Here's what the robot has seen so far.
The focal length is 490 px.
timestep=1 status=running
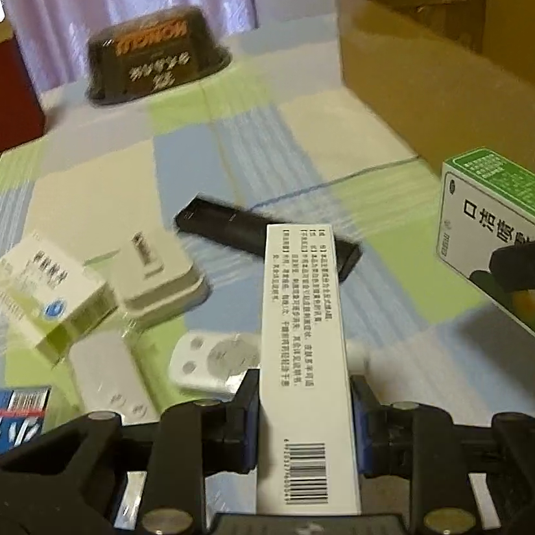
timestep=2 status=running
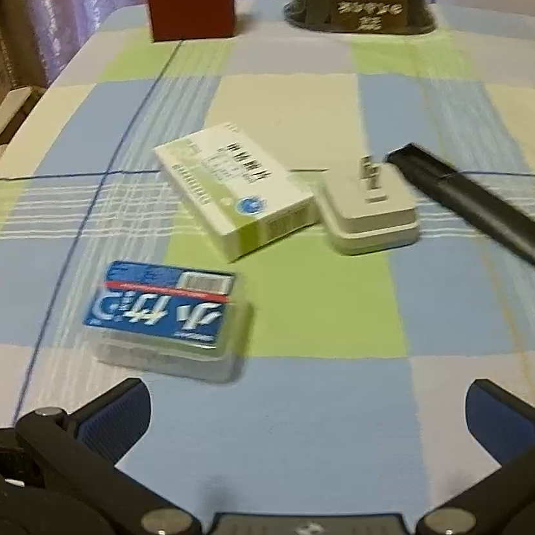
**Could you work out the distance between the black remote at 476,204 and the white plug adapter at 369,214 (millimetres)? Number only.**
91

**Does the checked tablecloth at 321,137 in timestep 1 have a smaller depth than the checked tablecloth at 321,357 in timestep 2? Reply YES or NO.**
NO

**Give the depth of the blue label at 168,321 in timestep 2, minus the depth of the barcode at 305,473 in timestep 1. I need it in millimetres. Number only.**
124

